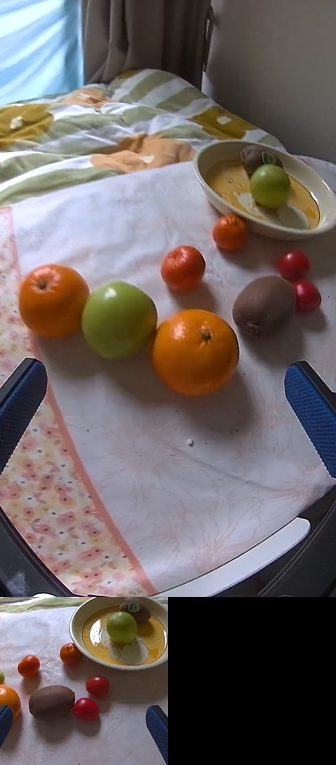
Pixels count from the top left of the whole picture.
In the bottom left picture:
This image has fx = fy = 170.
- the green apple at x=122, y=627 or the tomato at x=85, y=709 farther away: The green apple
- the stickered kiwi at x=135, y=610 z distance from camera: 28.2 cm
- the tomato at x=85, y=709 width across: 3.6 cm
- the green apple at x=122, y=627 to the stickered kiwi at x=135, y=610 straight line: 6.1 cm
